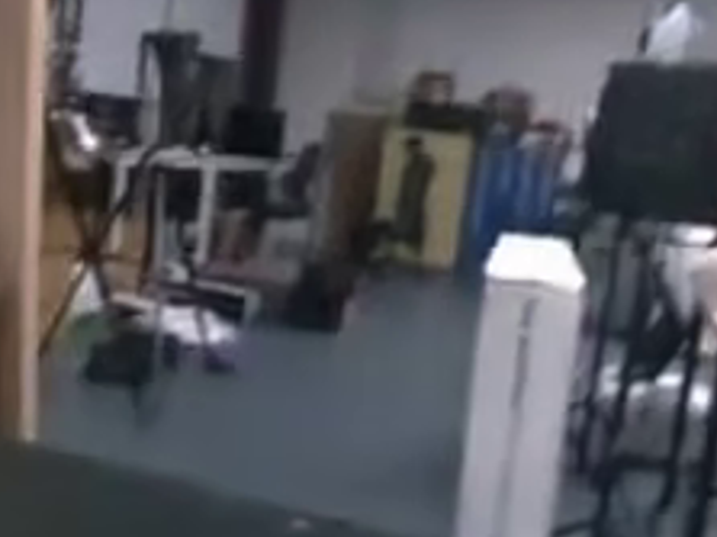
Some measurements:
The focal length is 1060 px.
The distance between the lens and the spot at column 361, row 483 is 11 ft.
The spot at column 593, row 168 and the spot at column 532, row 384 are 4 ft apart.
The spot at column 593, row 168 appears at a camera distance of 8 ft.
